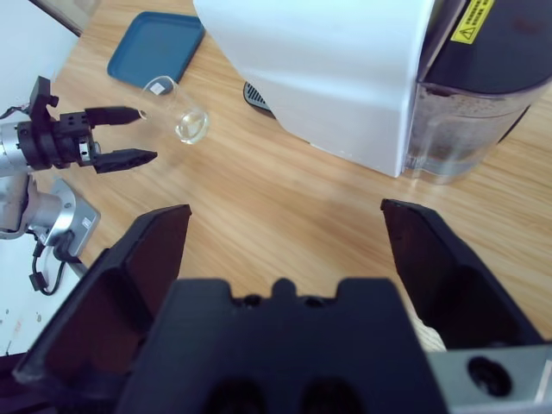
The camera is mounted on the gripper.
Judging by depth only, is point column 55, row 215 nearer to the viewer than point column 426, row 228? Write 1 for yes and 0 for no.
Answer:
0
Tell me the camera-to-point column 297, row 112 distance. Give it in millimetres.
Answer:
288
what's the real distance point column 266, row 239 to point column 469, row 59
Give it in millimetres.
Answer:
277
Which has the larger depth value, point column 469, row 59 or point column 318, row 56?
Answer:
point column 318, row 56
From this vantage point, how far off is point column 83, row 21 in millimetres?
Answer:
834
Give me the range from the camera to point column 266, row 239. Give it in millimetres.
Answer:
358
